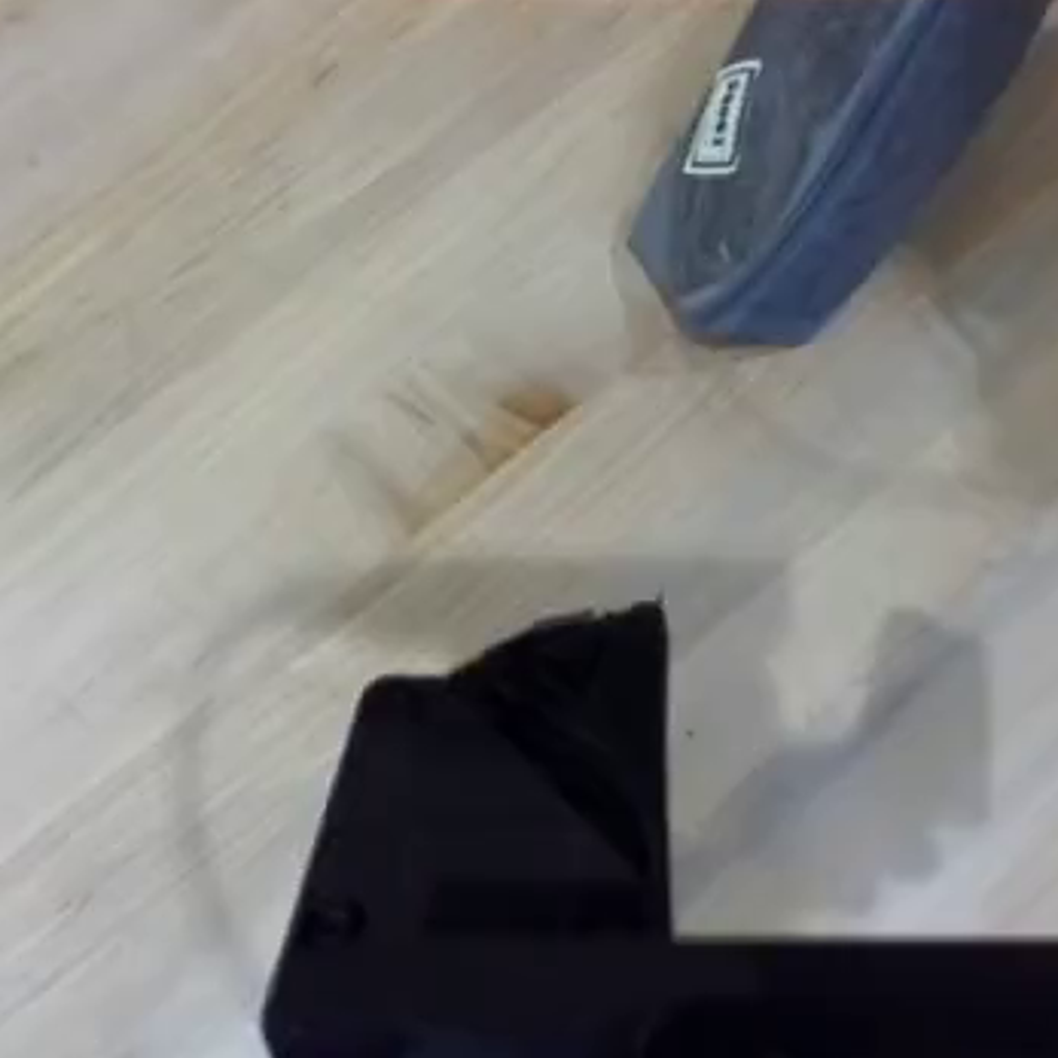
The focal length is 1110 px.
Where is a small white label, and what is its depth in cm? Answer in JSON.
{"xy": [718, 132], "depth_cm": 35.6}
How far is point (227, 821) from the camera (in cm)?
36.2
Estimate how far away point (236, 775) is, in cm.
36.4
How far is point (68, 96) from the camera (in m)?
0.375
